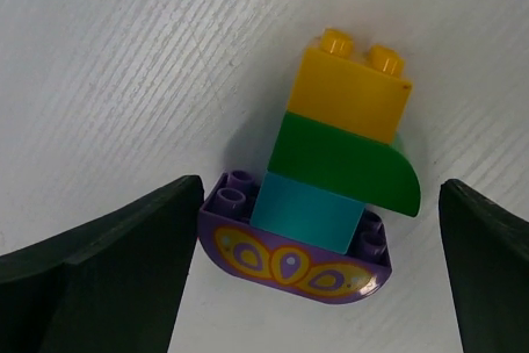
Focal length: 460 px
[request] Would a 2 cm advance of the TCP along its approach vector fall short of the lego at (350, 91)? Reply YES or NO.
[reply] NO.
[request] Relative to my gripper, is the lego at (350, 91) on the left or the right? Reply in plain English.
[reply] Right.
